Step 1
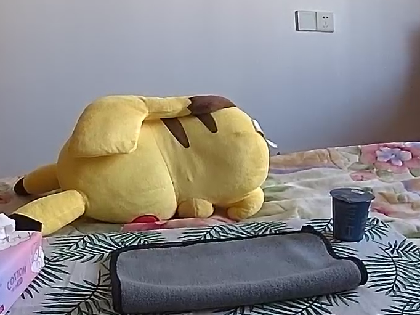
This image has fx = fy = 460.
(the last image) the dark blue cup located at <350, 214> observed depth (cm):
63
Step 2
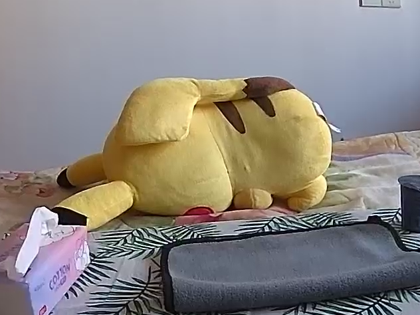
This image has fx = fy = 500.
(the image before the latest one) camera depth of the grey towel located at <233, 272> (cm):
55
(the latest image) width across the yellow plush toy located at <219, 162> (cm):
21
